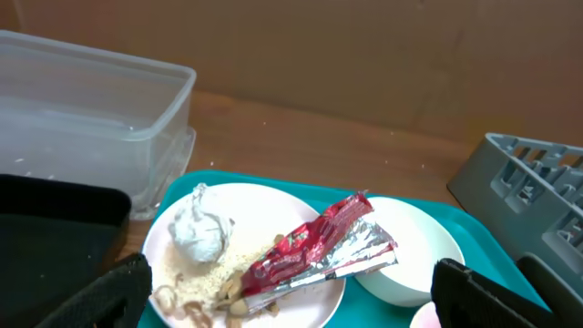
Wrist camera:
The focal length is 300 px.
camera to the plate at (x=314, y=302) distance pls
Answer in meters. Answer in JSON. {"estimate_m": 0.265}
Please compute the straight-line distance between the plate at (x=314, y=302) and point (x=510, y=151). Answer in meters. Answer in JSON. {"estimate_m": 0.404}
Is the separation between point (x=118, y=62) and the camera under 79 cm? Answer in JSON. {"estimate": true}
